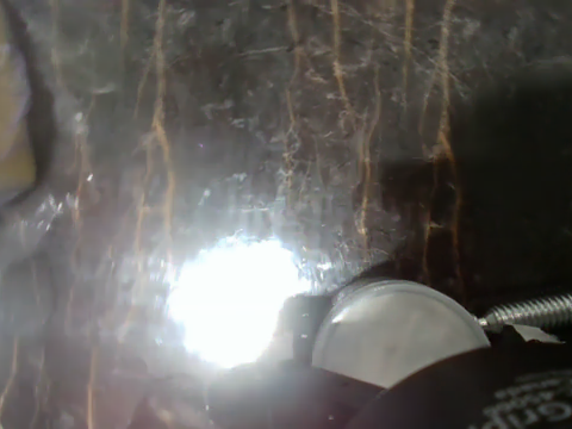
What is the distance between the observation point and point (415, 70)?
277mm

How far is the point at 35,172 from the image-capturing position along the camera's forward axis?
0.284 meters

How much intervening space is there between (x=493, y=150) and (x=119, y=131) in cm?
19.3

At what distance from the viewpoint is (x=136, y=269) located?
0.914 feet

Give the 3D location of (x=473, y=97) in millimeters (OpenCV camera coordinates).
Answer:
(96, -60, 275)

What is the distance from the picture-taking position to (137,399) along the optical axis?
0.274 metres

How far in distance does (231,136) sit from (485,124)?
0.130 metres

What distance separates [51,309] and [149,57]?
13.9 centimetres

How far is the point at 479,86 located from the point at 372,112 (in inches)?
2.22

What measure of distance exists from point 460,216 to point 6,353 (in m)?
0.241

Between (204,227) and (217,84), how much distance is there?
0.075 meters

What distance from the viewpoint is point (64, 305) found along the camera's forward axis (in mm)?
280

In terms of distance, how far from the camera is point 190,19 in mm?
285

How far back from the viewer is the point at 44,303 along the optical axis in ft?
0.920

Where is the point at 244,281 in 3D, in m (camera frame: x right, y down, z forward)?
(-0.021, 0.034, 0.275)

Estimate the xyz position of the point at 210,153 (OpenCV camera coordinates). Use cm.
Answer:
(-3.9, -3.2, 28.0)

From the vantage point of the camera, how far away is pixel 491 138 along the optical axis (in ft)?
0.895

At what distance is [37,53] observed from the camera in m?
0.288
